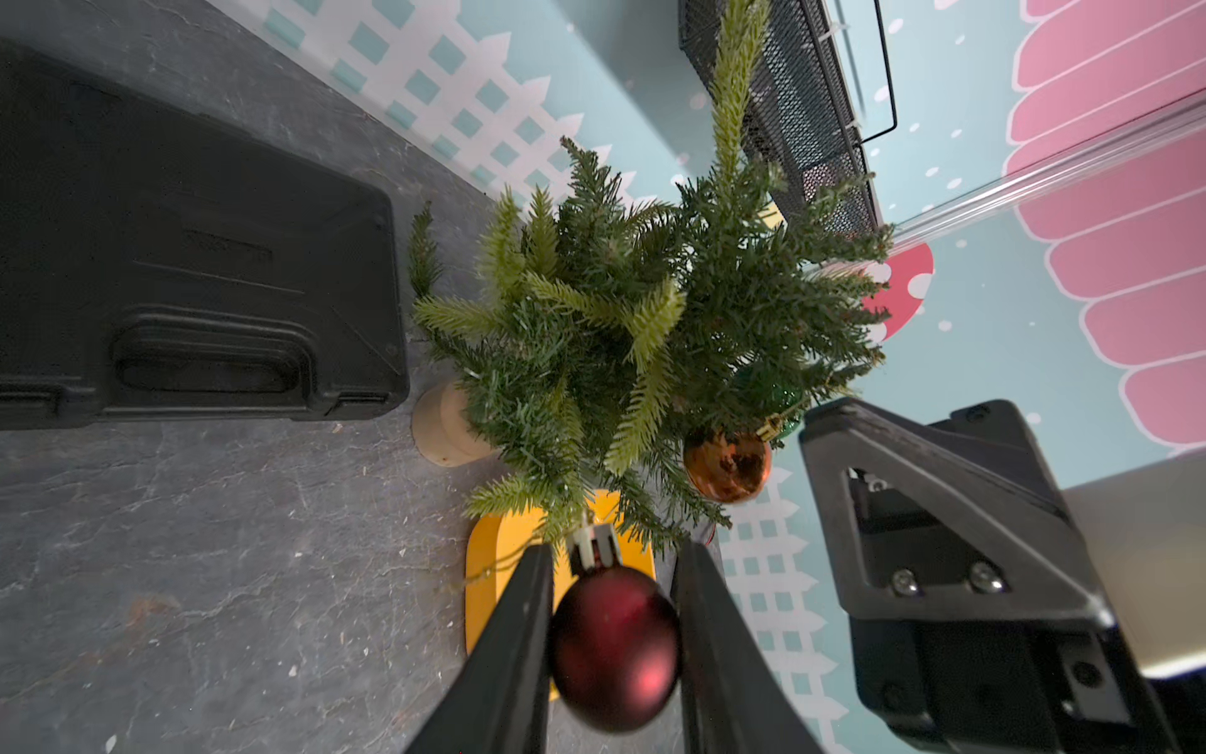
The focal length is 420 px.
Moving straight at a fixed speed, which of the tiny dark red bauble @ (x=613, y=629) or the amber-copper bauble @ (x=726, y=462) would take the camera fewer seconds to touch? the tiny dark red bauble
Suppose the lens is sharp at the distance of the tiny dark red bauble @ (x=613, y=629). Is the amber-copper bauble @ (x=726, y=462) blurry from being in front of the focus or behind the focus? behind the focus
